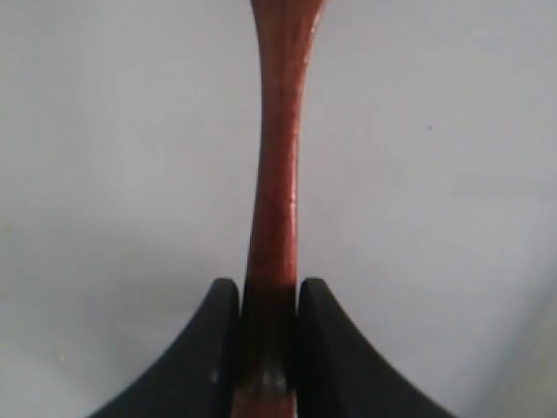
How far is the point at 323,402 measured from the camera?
0.267 ft

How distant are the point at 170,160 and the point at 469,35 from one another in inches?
3.33

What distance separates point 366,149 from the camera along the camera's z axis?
5.27 inches

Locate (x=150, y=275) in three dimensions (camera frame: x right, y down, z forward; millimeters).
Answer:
(-34, 18, 137)

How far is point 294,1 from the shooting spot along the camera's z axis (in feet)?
0.333

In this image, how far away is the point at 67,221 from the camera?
0.138 metres

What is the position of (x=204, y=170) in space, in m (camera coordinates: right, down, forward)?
(-0.020, -0.010, 0.136)

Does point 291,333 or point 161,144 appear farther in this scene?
point 161,144

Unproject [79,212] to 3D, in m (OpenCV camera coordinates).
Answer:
(-0.054, 0.001, 0.137)

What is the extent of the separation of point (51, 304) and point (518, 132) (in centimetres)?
13.0

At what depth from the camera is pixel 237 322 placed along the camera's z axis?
0.099 metres

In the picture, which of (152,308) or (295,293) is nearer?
(295,293)

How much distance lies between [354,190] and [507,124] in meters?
0.042

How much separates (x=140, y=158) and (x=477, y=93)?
90 mm

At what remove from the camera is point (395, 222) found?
134mm

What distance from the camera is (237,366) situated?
103mm

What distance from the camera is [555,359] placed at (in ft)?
0.428

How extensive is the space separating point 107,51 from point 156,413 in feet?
0.331

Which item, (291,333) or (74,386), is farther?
(74,386)

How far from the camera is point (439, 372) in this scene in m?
0.135

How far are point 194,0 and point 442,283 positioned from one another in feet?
0.324
